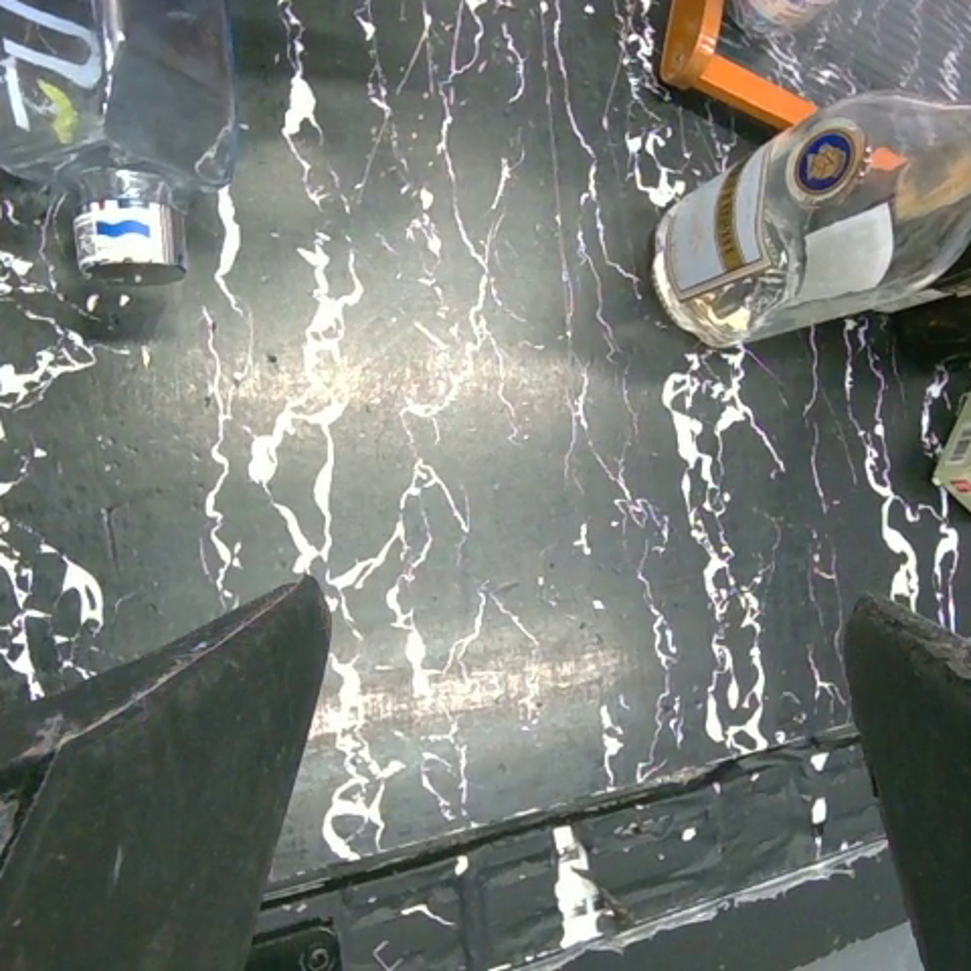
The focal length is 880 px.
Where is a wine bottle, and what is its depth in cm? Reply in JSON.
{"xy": [832, 223], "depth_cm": 35.8}
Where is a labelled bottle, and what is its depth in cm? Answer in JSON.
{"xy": [112, 69], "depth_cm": 26.9}
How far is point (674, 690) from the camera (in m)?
0.47
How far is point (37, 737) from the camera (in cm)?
8.1
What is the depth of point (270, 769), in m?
0.12
